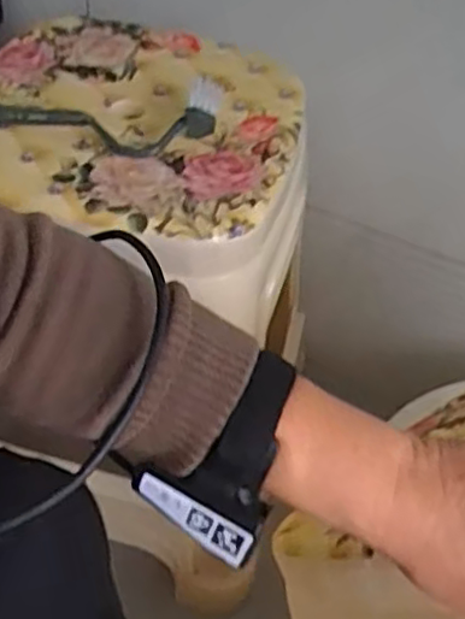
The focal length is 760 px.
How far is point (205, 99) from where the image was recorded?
1.940ft

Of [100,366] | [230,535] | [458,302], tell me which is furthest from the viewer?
[458,302]

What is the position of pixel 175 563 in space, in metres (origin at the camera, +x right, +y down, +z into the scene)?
(-0.060, 0.262, 0.780)

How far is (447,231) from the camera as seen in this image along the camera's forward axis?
0.86 m

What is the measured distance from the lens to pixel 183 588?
80.1 cm

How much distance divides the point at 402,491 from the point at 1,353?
0.626ft

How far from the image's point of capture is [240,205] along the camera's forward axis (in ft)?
1.81

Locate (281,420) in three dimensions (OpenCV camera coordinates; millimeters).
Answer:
(22, 50, 342)

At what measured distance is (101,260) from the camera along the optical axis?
350mm

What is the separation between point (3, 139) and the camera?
59.0cm

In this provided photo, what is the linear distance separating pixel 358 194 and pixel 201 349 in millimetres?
572

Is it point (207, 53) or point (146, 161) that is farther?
point (207, 53)

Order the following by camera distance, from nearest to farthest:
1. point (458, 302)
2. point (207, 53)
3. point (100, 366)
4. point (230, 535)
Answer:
point (100, 366)
point (230, 535)
point (207, 53)
point (458, 302)

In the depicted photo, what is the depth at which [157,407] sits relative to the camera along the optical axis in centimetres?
33.1

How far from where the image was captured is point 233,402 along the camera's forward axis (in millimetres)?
336

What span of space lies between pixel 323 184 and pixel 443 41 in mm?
206

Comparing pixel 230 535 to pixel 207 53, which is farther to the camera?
pixel 207 53

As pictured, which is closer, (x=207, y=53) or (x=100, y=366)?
(x=100, y=366)

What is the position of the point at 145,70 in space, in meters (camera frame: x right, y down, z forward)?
(-0.079, -0.214, 0.678)

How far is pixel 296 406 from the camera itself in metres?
0.35

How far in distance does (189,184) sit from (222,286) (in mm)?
80

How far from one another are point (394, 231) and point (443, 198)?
0.222 feet

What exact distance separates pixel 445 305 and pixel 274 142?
379mm
